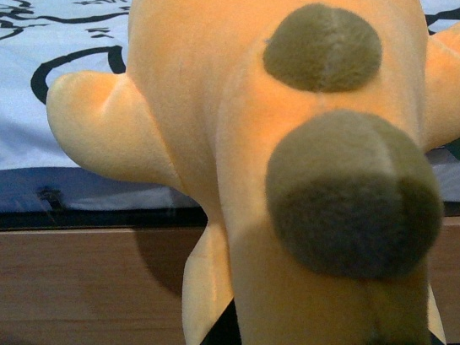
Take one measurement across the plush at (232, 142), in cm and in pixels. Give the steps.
True size: about 13.9 cm
Endpoints: (60, 142), (445, 142)
Apparent size = 445 - 60 = 385 px
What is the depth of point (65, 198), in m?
0.242
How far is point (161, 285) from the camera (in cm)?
28.3
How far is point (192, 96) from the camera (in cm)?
9.1
